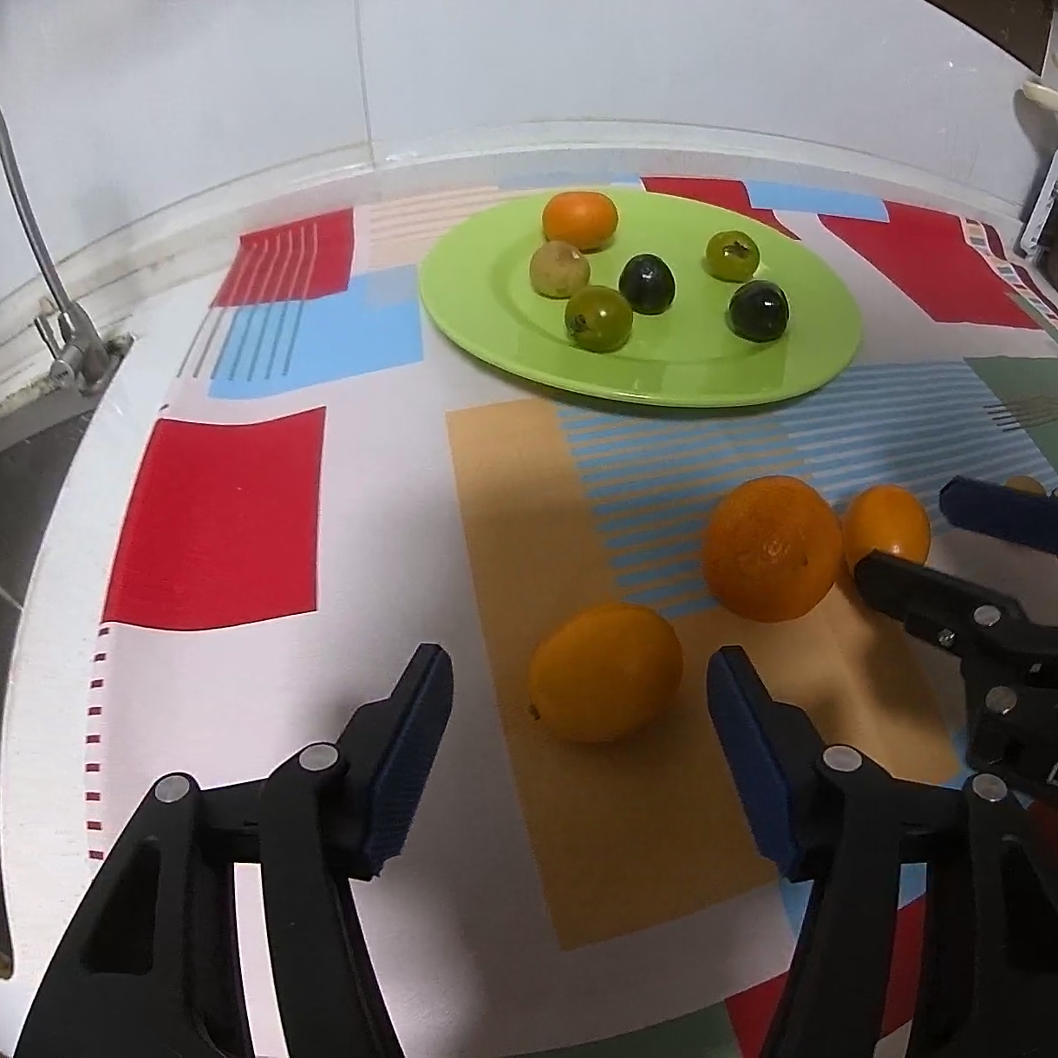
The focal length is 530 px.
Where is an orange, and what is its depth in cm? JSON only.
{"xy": [770, 546], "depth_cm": 12.8}
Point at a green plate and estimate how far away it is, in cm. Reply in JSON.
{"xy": [683, 359], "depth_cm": 21.4}
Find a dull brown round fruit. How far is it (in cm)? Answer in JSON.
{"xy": [558, 269], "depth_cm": 22.5}
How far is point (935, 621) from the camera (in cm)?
10.8
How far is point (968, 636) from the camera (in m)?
0.10
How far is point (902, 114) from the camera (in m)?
0.31
